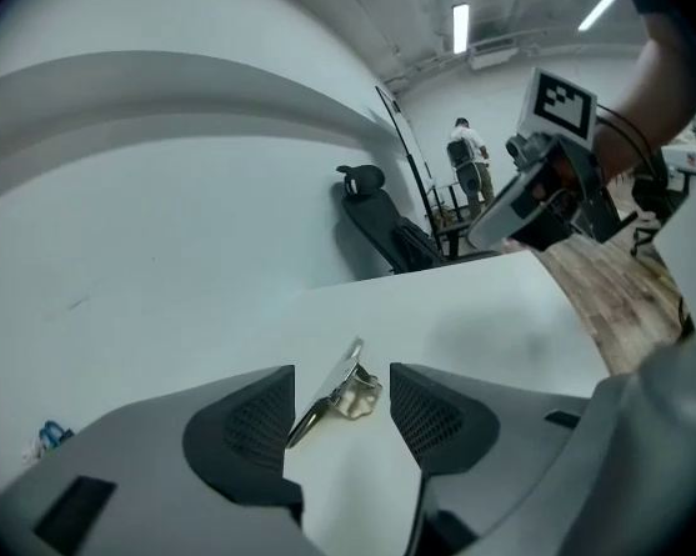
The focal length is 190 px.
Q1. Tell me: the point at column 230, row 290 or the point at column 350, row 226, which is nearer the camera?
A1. The point at column 230, row 290.

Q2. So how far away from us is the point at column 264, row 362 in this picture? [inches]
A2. About 14.7 inches.

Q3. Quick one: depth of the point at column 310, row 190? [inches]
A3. About 32.8 inches.

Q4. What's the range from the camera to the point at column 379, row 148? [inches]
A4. About 73.3 inches.

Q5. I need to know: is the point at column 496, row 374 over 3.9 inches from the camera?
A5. Yes.

